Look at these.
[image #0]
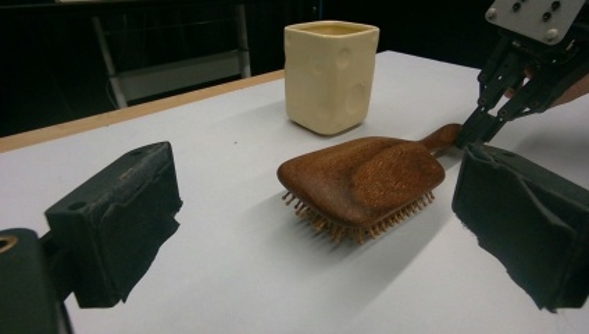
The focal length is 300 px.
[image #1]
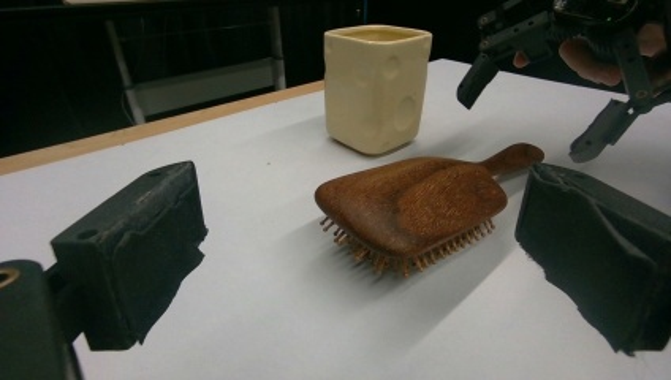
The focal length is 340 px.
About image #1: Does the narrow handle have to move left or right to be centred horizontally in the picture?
Left
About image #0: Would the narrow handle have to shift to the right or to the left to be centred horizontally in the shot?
Left
